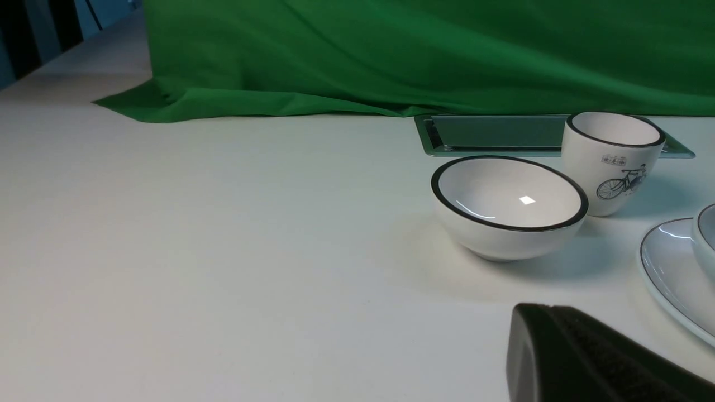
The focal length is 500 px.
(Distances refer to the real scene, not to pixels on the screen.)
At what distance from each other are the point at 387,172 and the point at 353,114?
0.164 meters

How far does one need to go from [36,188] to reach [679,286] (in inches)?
21.60

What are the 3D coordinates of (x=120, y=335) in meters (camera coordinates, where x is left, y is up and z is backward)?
(0.152, -0.082, -0.323)

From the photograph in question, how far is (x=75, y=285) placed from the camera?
1.190 feet

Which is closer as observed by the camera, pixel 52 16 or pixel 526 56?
pixel 526 56

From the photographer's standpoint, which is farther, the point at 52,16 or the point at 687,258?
the point at 52,16

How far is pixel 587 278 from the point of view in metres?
0.379

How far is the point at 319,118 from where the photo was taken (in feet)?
2.107

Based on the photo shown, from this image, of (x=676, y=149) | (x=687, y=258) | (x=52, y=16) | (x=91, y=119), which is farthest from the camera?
(x=52, y=16)

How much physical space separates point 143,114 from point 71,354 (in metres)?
0.396

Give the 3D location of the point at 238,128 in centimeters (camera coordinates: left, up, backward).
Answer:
(14.6, 9.5, -61.0)

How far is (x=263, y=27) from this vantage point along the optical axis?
2.010 feet

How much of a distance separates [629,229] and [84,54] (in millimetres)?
874

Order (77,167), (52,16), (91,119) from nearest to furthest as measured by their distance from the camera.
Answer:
(77,167)
(91,119)
(52,16)

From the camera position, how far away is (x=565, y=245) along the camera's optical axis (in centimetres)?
41.4

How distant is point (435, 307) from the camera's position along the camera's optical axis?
349 mm

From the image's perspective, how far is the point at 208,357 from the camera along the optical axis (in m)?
0.309

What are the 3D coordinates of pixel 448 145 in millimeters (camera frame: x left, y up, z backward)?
(-102, 71, -574)

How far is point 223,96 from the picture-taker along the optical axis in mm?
620

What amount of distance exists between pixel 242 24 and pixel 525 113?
0.374m

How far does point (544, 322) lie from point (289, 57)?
1.925 feet

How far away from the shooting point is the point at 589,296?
36.2 cm

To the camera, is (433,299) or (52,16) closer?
(433,299)
